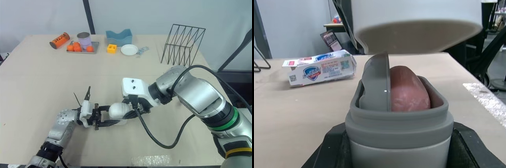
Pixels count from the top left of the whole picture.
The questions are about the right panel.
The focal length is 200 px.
In this picture, how far from the camera is the pink soap bar at 409,88? Answer in inches. Answer in JSON.
Answer: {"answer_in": 2.9}
Tell me how long the empty soap pack at 321,66 is, end to end. Answer in inches. Answer in JSON.
Answer: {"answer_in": 4.5}
Checking: how far is the empty soap pack at 321,66 from my camera right now? Answer in inches. Answer in JSON.
Answer: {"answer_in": 13.5}
